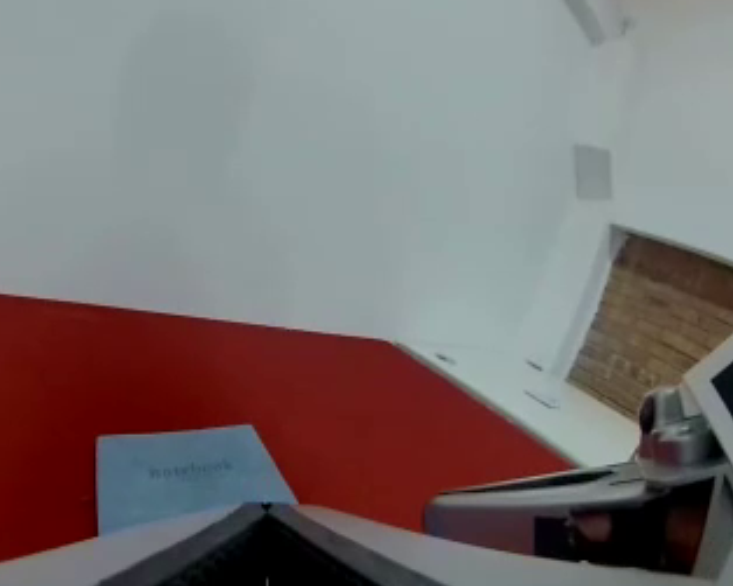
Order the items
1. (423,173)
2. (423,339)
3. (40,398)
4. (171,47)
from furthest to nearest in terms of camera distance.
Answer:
(423,339) → (423,173) → (171,47) → (40,398)

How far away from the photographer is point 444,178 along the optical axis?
3.037ft

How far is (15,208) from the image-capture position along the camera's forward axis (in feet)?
1.204

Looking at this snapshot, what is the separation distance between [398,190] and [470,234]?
1.050ft

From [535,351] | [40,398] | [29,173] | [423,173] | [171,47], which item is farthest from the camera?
[535,351]

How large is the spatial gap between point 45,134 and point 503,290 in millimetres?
1320

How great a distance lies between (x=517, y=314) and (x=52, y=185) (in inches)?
57.92

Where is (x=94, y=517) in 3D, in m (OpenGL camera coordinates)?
(-0.181, -0.157, -0.165)

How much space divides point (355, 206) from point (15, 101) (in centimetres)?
66.3

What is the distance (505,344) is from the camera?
1.414 metres

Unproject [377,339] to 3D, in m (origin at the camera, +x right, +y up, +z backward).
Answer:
(0.030, -0.124, -0.952)

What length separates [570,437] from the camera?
0.769 m

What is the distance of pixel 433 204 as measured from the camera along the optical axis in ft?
3.038

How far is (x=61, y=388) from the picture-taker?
0.875ft

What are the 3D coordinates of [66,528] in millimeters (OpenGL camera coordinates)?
(-190, -158, -145)

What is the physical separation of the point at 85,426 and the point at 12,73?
53.5cm

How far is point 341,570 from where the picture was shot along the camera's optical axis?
6.3cm

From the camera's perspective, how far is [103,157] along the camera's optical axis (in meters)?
0.442

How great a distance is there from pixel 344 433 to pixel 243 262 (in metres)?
0.389

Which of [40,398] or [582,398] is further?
[582,398]

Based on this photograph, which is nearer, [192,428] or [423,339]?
[192,428]

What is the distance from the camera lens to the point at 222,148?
0.565 m

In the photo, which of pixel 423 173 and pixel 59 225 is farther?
pixel 423 173
